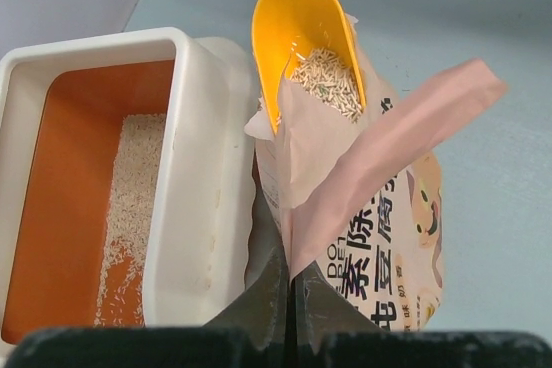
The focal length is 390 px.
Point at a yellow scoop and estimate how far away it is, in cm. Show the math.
Position in the image: (299, 16)
Opposite edges: (253, 47), (349, 25)
Apparent size = sqrt((349 - 253)**2 + (47 - 25)**2) = 98 px
True size ~ 5.3 cm
Distance = focal length * true size / apparent size = 390 * 5.3 / 98 = 21.1 cm
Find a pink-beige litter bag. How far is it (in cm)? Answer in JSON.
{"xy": [352, 188], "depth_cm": 10.8}
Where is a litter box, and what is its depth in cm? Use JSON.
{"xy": [64, 96], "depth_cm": 45.4}
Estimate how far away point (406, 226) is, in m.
0.228
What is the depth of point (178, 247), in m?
0.304
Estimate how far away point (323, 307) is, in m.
0.087
